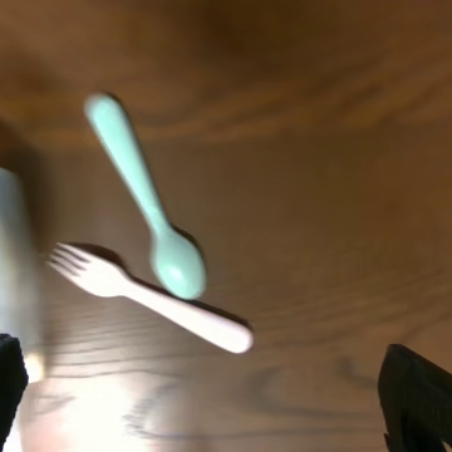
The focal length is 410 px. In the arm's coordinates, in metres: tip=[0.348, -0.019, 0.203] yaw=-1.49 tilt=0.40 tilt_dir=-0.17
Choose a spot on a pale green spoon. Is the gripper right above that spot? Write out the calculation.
Pale green spoon: pixel (176, 259)
Spot straight below the gripper: (168, 261)
Gap right in the image ≈ 0.005 m
Gap up in the image ≈ 0.003 m
Image right, in the arm's axes = (cos(yaw), sin(yaw)) = (cos(-1.49), sin(-1.49)) = (0.081, -0.997)
Image up, in the arm's axes = (-sin(yaw), cos(yaw)) = (0.997, 0.081)
Move = gap right · image right + gap up · image up = 0.005 · (0.081, -0.997) + 0.003 · (0.997, 0.081) = (0.003, -0.005) m
Goal = tip + move = (0.348, -0.019) + (0.003, -0.005) = (0.351, -0.024) m
Length of the move = √(0.003² + (-0.005)²) = 0.006 m
Lined up (within 0.02 m)? 0.006 < 0.02, so yes
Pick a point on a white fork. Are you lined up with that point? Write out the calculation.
White fork: pixel (94, 274)
Spot straight below the gripper: (168, 261)
Gap right in the image ≈ -0.054 m
Gap up in the image ≈ -0.009 m
Image right, in the arm's axes = (cos(yaw), sin(yaw)) = (cos(-1.49), sin(-1.49)) = (0.081, -0.997)
Image up, in the arm's axes = (-sin(yaw), cos(yaw)) = (0.997, 0.081)
Move = gap right · image right + gap up · image up = -0.054 · (0.081, -0.997) + (-0.009) · (0.997, 0.081) = (-0.013, 0.053) m
Goal = tip + move = (0.348, -0.019) + (-0.013, 0.053) = (0.335, 0.034) m
Length of the move = √((-0.013)² + 0.053²) = 0.055 m
Lined up (within 0.02 m)? 0.055 ≥ 0.02, so no
